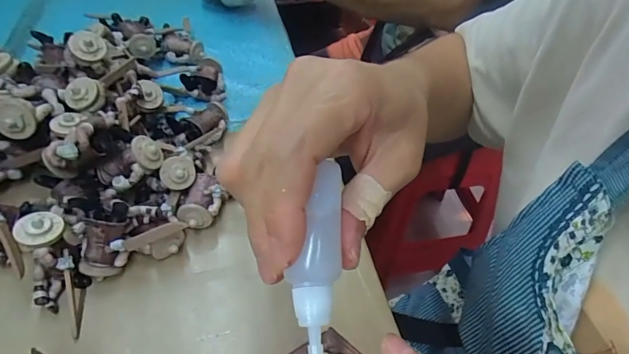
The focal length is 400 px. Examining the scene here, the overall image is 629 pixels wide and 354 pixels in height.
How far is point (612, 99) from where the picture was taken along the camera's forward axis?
209 mm

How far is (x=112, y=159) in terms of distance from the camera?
0.321 meters

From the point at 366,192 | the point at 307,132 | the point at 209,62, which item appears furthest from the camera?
the point at 209,62

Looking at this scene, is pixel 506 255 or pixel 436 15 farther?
pixel 436 15

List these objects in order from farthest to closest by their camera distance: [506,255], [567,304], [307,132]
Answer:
[506,255] > [567,304] > [307,132]

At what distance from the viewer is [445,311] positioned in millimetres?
386

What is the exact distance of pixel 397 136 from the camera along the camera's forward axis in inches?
7.11

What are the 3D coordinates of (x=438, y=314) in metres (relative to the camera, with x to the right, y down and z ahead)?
(0.125, 0.138, 0.387)

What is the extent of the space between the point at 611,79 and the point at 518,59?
0.261ft

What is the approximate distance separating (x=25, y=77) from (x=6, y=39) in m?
0.249

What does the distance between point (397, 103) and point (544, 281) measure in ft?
0.482

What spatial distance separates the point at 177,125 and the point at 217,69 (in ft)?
0.367

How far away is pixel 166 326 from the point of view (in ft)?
0.934

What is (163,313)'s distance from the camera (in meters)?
0.292

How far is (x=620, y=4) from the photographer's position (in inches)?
8.33

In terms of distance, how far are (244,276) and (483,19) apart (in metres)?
0.291

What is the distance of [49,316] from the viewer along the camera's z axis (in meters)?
0.281

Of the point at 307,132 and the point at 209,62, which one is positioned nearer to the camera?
the point at 307,132

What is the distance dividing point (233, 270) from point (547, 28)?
280mm

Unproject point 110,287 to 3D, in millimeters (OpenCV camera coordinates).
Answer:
(-150, 83, 304)

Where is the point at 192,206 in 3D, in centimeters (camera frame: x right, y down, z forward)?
(-9.5, 2.4, 32.4)

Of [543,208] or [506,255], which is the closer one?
[543,208]

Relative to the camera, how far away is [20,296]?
0.291 meters
